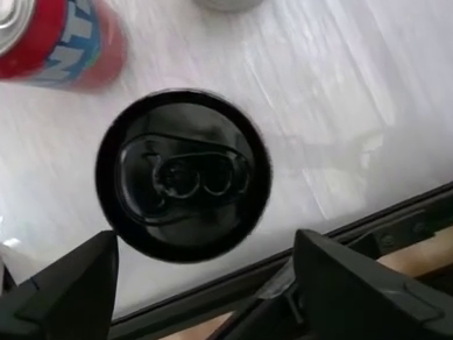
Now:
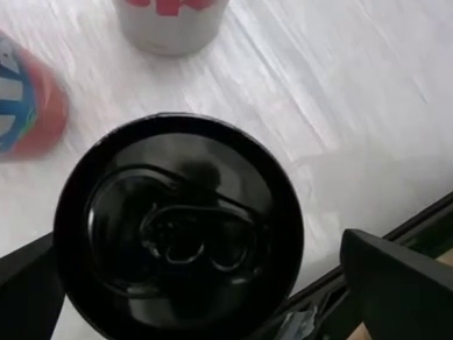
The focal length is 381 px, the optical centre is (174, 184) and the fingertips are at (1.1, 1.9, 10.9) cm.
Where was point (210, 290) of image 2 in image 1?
[207, 212]
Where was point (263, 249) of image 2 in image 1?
[244, 177]
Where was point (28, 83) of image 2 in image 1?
[96, 24]
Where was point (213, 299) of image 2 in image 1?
[210, 220]
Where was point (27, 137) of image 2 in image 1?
[90, 71]
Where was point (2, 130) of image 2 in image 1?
[72, 61]
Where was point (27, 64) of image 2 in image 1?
[97, 7]
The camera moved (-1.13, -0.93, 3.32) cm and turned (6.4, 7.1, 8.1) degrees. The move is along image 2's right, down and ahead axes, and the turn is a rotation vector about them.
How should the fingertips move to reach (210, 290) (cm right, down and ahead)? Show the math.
In image 1: (207, 212)
Lens distortion: small
With the camera's turn undone = (207, 212) rotated by (-6.4, -7.1, -8.1) degrees = (167, 253)
Disparity in x = 167 − 210 = -43 px
Pixels from centre = 167 − 174 = -7 px
Depth = (focal length × move right − pixels from centre × move ahead) ÷ disparity = (381 × (-1.13) − (-7) × 3.32) ÷ (-43) = (-430.53 − (-23.24)) ÷ (-43) = -407.29 ÷ (-43) = 9.5 cm
Right of the camera = (x − centre x) × depth ÷ focal length = (210 − 174) × 9.5 ÷ 381 = 0.9 cm
Down from the camera = (y − centre y) × depth ÷ focal length = (290 − 184) × 9.5 ÷ 381 = 2.6 cm
Offset = (right, down, depth) − fingertips = (0.9, 2.6, 9.5) − (1.1, 1.9, 10.9) = (-0.2, 0.7, -1.4) cm
Between the fingers? yes
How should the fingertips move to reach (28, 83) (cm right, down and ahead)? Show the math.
In image 1: (96, 24)
Lens distortion: small
With the camera's turn undone = (96, 24) rotated by (-6.4, -7.1, -8.1) degrees = (30, 83)
Disparity in x = 30 − 28 = 2 px, too small to triangulate
Depth by eye ≈ 16.2 cm
Right of the camera = (x − centre x) × depth ÷ focal length = (28 − 174) × 16.2 ÷ 381 = -6.2 cm
Down from the camera = (y − centre y) × depth ÷ focal length = (83 − 184) × 16.2 ÷ 381 = -4.3 cm
Offset = (right, down, depth) − fingertips = (-6.2, -4.3, 16.2) − (1.1, 1.9, 10.9) = (-7.3, -6.2, 5.3) cm
Between the fingers? no
